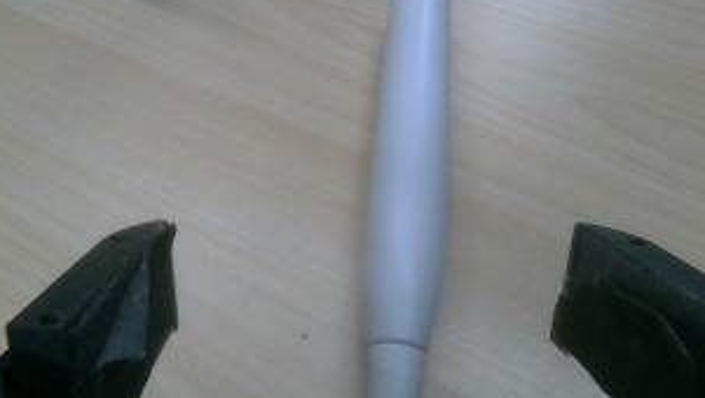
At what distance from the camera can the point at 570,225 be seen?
174 mm

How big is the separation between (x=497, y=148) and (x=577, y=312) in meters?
0.108

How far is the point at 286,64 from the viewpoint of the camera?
0.215 metres

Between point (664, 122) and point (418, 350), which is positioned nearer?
point (418, 350)

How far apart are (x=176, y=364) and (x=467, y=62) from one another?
16.2 centimetres

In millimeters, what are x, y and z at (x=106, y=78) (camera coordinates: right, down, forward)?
(-104, -51, 209)

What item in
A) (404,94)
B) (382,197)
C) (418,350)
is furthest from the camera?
(404,94)

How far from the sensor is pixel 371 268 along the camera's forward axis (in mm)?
152

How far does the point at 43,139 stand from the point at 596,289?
0.194 metres

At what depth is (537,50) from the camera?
0.728 feet

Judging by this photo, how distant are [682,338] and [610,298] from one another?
14 mm

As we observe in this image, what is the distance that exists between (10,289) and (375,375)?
119mm

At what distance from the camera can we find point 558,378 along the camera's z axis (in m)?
0.146

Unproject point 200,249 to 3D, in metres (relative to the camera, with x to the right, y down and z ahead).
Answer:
(-0.050, 0.017, 0.165)

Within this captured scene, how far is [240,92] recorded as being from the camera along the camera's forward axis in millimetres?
206

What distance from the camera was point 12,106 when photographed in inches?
7.83

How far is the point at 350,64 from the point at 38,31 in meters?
0.144

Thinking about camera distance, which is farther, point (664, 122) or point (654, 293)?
point (664, 122)

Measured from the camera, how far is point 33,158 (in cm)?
18.5

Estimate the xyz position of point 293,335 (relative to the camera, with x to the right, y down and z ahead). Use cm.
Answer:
(-1.8, 4.1, 15.0)

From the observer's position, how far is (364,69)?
8.42 inches

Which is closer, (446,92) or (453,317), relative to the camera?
(453,317)

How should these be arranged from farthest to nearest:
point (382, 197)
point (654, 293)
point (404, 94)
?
point (404, 94) > point (382, 197) > point (654, 293)
